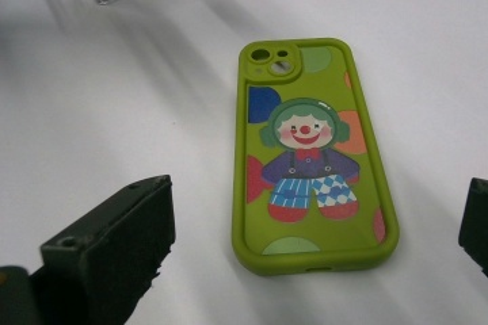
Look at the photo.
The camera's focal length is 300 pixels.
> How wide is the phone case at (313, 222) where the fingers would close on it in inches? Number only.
2.9
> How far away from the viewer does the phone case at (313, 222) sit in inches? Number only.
5.3
